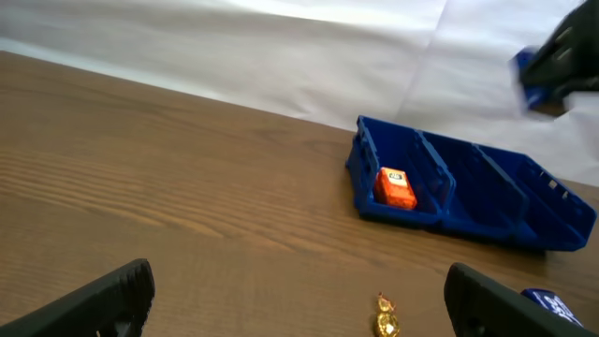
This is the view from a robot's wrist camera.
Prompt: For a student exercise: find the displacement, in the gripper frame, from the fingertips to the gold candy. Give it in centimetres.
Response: 8.0 cm right / 17.3 cm down / 12.2 cm forward

